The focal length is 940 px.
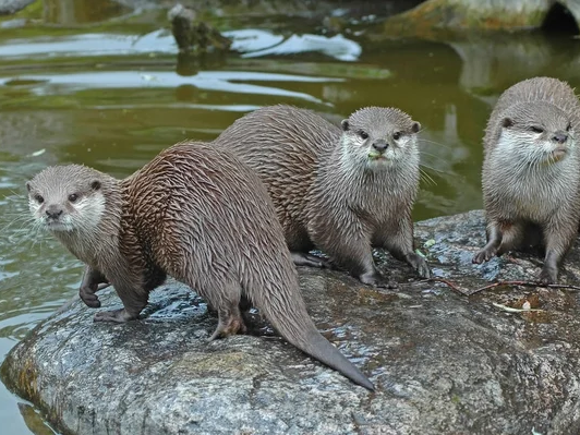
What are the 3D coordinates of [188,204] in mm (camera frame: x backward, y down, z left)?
(-3251, -45, 354)

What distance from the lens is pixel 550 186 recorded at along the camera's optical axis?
12.5 feet

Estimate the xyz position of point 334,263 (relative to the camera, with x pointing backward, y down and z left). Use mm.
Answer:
(-3984, 195, -188)

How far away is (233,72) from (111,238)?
15.9 ft

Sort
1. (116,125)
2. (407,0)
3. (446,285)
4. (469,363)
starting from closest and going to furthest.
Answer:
(469,363)
(446,285)
(116,125)
(407,0)

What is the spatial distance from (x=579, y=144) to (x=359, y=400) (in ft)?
6.29

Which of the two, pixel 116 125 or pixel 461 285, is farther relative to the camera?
pixel 116 125

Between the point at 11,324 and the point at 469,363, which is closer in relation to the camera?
the point at 469,363

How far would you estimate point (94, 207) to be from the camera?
3.29 m

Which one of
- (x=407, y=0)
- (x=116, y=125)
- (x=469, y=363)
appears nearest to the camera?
(x=469, y=363)

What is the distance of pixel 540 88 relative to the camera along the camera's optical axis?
435 centimetres

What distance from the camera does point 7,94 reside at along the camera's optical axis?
7.41 metres

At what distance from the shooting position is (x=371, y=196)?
149 inches

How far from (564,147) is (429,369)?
3.81 ft

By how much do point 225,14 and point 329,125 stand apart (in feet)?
19.8

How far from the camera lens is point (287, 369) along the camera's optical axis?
9.70 feet

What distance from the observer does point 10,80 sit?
774 centimetres

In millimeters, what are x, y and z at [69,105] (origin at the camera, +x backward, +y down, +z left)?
(-7168, -862, 1694)

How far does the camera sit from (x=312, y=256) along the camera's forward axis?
4122mm

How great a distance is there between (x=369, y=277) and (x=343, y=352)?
73cm

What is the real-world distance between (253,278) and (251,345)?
0.76 ft

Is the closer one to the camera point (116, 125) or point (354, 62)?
point (116, 125)

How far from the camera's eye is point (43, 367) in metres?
3.39
